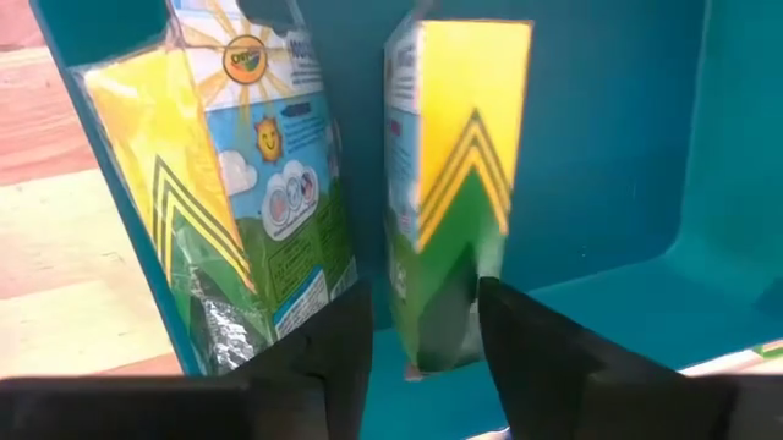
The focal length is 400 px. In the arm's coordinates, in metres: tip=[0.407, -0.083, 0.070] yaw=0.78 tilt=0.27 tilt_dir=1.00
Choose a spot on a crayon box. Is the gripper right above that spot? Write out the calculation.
Crayon box: pixel (447, 183)
Where the gripper would land: (430, 292)
Error right in the image ≈ 0.001 m
Error up in the image ≈ 0.031 m
Image right, in the arm's axes = (cos(yaw), sin(yaw)) = (cos(0.78), sin(0.78)) = (0.711, 0.703)
Image up, in the arm's axes = (-sin(yaw), cos(yaw)) = (-0.703, 0.711)
Move = error right × image right + error up × image up = 0.001 × (0.711, 0.703) + 0.031 × (-0.703, 0.711) = (-0.021, 0.023) m
Goal = tip + move = (0.407, -0.083) + (-0.021, 0.023) = (0.386, -0.060) m
Length of the move = √((-0.021)² + 0.023²) = 0.031 m
Lined up (within 0.02 m)? 0.031 ≥ 0.02, so no
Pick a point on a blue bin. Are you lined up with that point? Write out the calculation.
Blue bin: pixel (636, 136)
Where the gripper would land: (430, 292)
Error right in the image ≈ 0.138 m
Error up in the image ≈ 0.034 m
Image right, in the arm's axes = (cos(yaw), sin(yaw)) = (cos(0.78), sin(0.78)) = (0.711, 0.703)
Image up, in the arm's axes = (-sin(yaw), cos(yaw)) = (-0.703, 0.711)
Move = error right × image right + error up × image up = 0.138 × (0.711, 0.703) + 0.034 × (-0.703, 0.711) = (0.074, 0.121) m
Goal = tip + move = (0.407, -0.083) + (0.074, 0.121) = (0.481, 0.038) m
Length of the move = √(0.074² + 0.121²) = 0.142 m
Lined up (within 0.02 m)? 0.142 ≥ 0.02, so no
